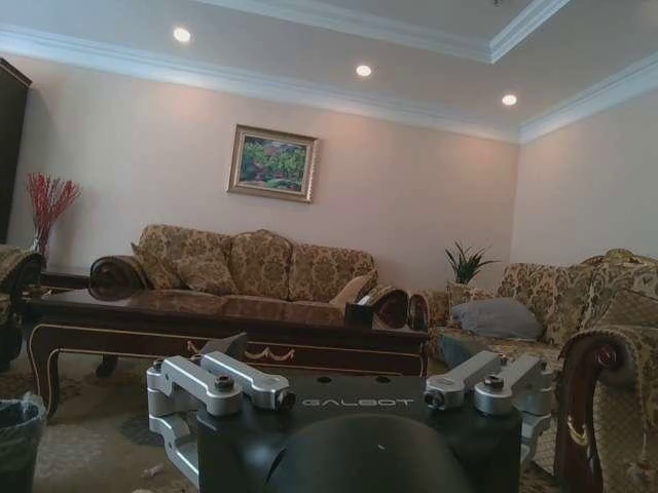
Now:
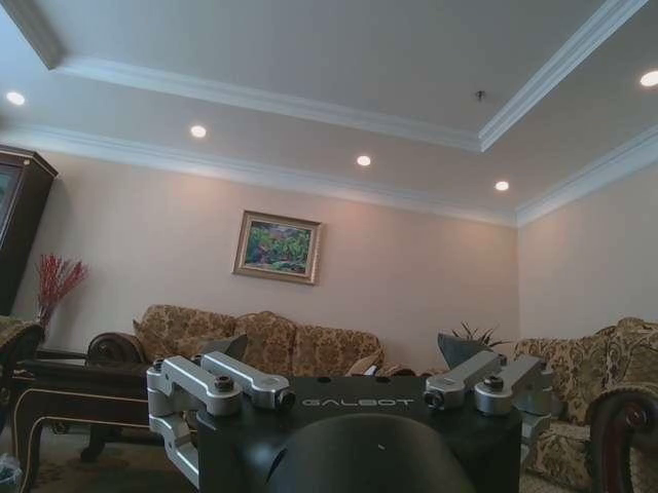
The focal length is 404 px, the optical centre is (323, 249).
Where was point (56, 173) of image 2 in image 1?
[29, 81]
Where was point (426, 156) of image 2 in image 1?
[431, 67]
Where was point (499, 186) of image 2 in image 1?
[506, 100]
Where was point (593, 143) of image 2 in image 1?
[615, 56]
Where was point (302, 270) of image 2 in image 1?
[298, 188]
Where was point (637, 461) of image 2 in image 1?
[601, 392]
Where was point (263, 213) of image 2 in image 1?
[257, 127]
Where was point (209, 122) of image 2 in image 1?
[193, 25]
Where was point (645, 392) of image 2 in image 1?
[619, 337]
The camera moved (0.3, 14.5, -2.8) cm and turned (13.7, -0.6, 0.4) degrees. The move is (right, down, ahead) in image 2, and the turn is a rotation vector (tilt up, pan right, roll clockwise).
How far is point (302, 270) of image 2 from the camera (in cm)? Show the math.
Match in image 1: (298, 188)
Lens distortion: small
Without the rotation = (298, 188) rotated by (-13.7, 0.6, -0.4) degrees = (302, 285)
Parallax in y = 285 - 270 = 15 px
Pixels from centre = 285 - 249 = 36 px
Depth = (focal length · move down - pixels from centre · move ahead) / parallax = (404 · 14.5 - 36 · (-2.8)) / 15 = (5858 - (-100.8)) / 15 = 5958.8 / 15 = 397.3 cm
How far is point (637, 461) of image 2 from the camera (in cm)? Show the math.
Match in image 1: (601, 392)
Lens distortion: small
Without the rotation = (601, 392) rotated by (-13.7, 0.6, -0.4) degrees = (645, 513)
Parallax in y = 513 - 461 = 52 px
Pixels from centre = 513 - 249 = 264 px
Depth = (focal length · move down - pixels from centre · move ahead) / parallax = (404 · 14.5 - 264 · (-2.8)) / 52 = (5858 - (-739.2)) / 52 = 6597.2 / 52 = 126.9 cm
